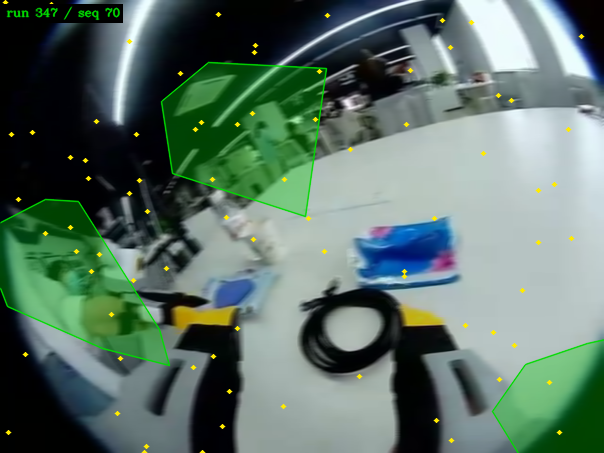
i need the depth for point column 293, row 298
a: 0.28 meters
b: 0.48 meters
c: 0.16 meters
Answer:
a: 0.28 meters
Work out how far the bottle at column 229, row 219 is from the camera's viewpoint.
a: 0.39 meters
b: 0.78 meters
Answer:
a: 0.39 meters
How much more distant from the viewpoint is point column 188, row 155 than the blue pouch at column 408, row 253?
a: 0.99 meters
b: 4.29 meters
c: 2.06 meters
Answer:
b: 4.29 meters
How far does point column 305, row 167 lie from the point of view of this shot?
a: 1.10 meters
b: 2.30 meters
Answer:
a: 1.10 meters
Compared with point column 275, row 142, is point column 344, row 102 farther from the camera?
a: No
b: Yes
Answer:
a: No
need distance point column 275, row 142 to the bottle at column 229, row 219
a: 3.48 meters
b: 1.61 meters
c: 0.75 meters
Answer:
a: 3.48 meters
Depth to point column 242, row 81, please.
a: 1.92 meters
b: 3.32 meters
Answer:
b: 3.32 meters
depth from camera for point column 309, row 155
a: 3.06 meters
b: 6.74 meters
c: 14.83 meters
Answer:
a: 3.06 meters
